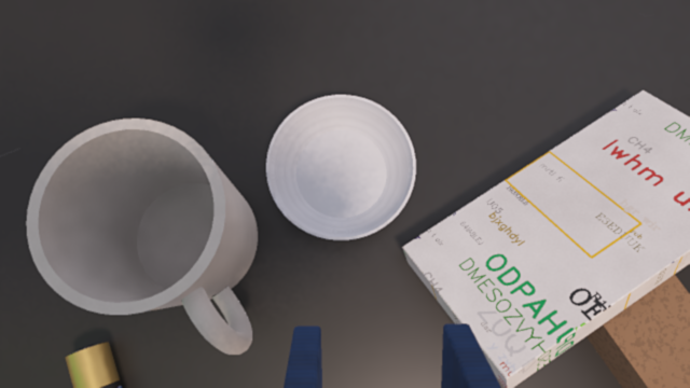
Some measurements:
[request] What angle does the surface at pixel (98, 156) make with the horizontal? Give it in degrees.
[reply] 88°
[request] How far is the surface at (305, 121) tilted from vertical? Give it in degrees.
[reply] 36°
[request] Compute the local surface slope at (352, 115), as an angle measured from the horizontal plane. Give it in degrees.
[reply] 50°
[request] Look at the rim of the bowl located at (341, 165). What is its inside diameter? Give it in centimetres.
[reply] 8 cm
